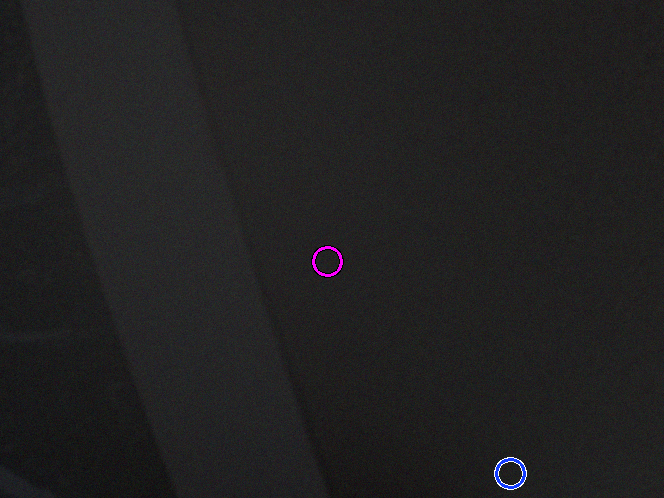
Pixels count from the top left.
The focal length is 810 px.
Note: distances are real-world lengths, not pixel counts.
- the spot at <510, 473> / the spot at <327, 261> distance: 3.6 centimeters
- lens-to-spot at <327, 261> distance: 9.3 centimeters
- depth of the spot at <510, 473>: 9.8 centimeters
